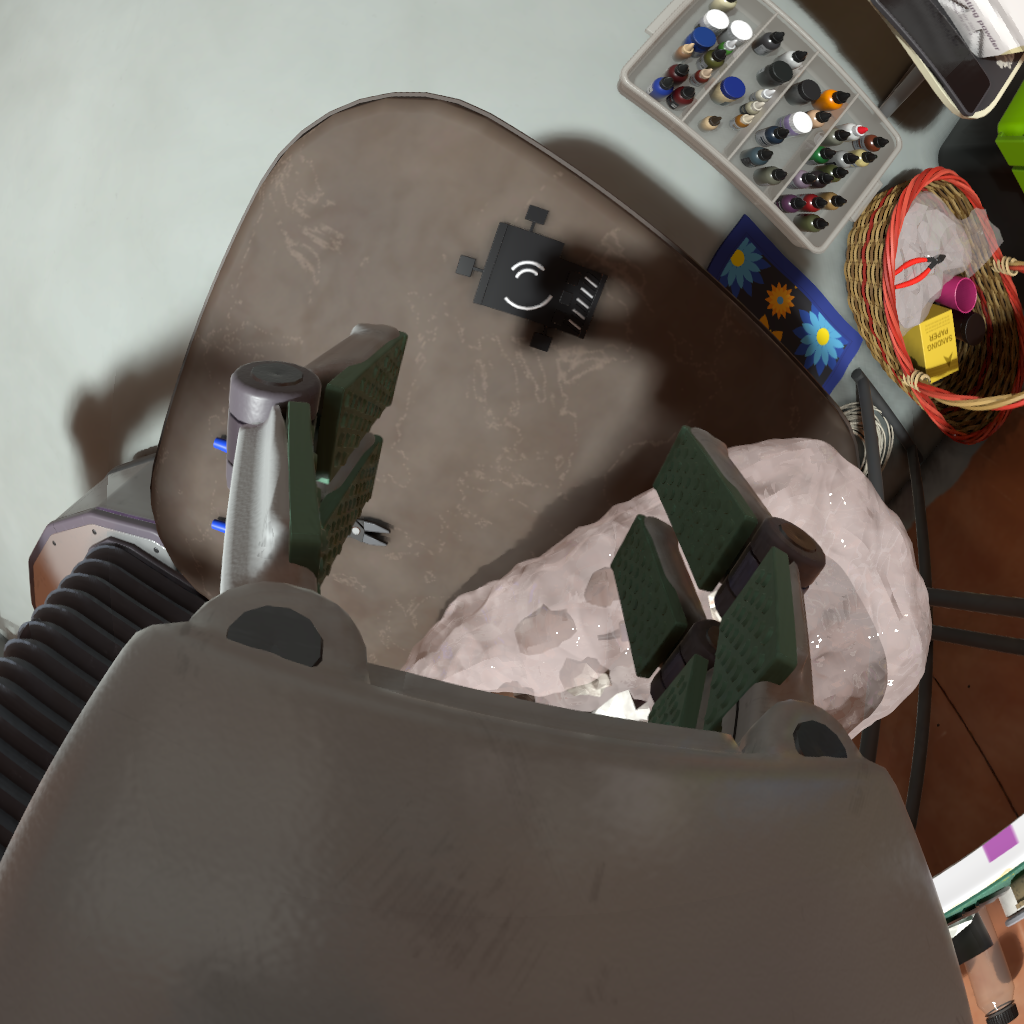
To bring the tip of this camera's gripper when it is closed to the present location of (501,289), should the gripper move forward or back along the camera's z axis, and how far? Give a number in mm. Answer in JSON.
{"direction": "forward", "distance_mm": 114}

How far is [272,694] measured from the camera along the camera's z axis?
0.032 meters

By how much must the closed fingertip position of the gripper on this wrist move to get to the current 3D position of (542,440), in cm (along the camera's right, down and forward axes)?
(1.5, -3.3, 16.0)

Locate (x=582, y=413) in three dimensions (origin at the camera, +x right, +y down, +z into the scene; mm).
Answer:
(39, -55, 280)

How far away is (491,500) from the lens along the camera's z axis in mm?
308

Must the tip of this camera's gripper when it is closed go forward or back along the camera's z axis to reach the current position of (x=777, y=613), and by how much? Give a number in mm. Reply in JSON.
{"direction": "back", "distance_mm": 61}

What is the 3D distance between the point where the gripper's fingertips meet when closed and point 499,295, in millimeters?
154

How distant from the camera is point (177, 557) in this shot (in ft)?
1.092

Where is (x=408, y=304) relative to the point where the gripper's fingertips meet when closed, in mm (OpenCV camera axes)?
(-56, -100, 120)

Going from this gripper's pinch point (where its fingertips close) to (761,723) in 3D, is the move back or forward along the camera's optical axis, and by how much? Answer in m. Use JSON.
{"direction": "back", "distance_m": 0.080}

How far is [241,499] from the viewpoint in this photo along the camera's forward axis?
0.059 metres

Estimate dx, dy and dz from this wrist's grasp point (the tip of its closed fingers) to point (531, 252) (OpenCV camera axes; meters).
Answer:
(0.008, -0.121, 0.104)

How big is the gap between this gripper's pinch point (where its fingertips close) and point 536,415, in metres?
0.159

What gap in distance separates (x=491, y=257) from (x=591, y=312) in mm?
58

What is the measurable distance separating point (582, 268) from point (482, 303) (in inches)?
2.11

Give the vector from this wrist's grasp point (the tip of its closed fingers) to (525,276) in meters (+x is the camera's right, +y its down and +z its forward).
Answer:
(0.005, -0.110, 0.111)

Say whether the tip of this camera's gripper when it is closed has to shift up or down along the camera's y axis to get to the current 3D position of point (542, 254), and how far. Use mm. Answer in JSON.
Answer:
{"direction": "up", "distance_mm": 120}

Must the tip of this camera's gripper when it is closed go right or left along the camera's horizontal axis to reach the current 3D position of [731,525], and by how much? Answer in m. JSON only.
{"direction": "right", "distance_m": 0.042}

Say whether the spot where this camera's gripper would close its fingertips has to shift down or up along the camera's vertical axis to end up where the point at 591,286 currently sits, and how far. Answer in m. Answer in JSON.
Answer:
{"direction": "up", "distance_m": 0.107}

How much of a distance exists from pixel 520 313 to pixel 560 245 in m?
0.041
